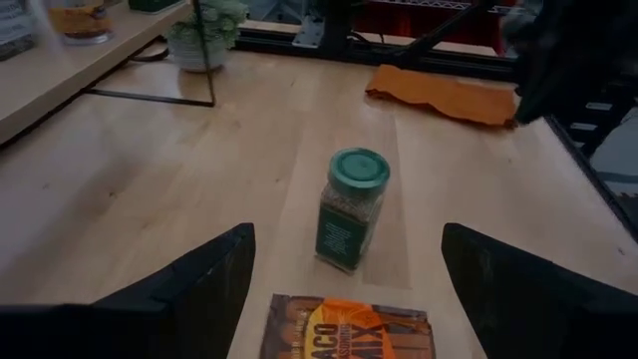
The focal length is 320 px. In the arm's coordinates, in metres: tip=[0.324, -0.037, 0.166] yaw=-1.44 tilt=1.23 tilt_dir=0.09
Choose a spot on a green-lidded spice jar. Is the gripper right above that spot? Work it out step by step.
Green-lidded spice jar: at (360, 169)
Where the gripper would land: below the image
Offset right in the image ≈ 0.023 m
Offset up in the image ≈ 0.112 m
Image right, in the arm's axes = (cos(yaw), sin(yaw)) = (cos(-1.44), sin(-1.44)) = (0.130, -0.991)
Image up, in the arm's axes = (-sin(yaw), cos(yaw)) = (0.991, 0.130)
Move = offset right × image right + offset up × image up = 0.023 × (0.130, -0.991) + 0.112 × (0.991, 0.130) = (0.114, -0.008) m
Goal = tip + move = (0.324, -0.037) + (0.114, -0.008) = (0.438, -0.045) m
Distance to move = √(0.114² + (-0.008)²) = 0.114 m
Lined up (within 0.02 m)? 0.114 ≥ 0.02, so no
